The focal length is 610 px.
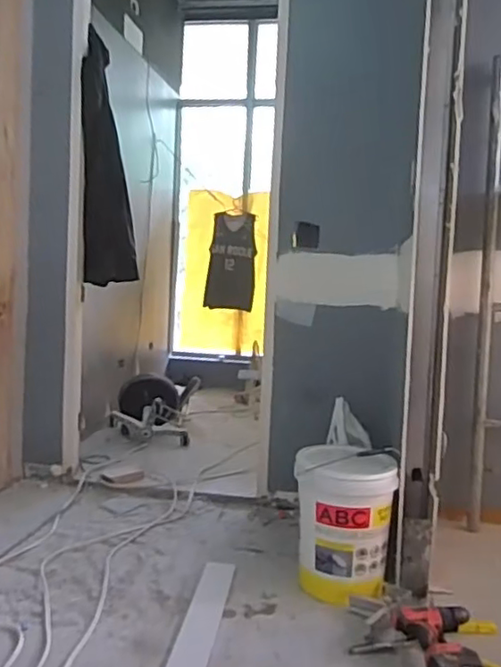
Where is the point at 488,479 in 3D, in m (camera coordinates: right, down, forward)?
(0.836, 0.512, 2.158)

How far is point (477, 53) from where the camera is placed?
6.978ft

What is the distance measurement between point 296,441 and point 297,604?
27.16 inches

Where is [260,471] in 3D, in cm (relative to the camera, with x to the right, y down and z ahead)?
(3.9, 54.1, 240.7)

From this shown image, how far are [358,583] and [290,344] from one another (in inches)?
35.39

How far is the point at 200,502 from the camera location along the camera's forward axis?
2346 millimetres

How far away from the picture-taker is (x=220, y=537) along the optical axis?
2034mm

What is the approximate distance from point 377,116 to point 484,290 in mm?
726

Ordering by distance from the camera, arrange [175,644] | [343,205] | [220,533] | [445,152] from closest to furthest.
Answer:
[175,644] → [445,152] → [220,533] → [343,205]

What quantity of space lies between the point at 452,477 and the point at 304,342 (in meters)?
0.716

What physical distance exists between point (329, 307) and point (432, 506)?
2.695ft

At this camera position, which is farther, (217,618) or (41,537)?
(41,537)

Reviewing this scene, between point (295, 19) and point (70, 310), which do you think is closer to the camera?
point (295, 19)

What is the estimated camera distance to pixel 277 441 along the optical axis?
2356 millimetres

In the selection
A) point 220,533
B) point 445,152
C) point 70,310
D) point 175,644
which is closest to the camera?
point 175,644

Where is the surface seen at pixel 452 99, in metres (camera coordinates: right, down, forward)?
(0.559, -0.648, 1.647)

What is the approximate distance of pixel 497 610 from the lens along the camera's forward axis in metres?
1.642

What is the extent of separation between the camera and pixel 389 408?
88.79 inches

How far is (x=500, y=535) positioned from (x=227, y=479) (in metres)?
1.030

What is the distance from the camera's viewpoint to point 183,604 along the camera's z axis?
1.707m

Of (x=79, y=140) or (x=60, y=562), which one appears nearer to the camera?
(x=60, y=562)

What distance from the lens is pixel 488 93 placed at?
2.062 metres

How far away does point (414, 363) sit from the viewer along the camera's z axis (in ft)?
5.914
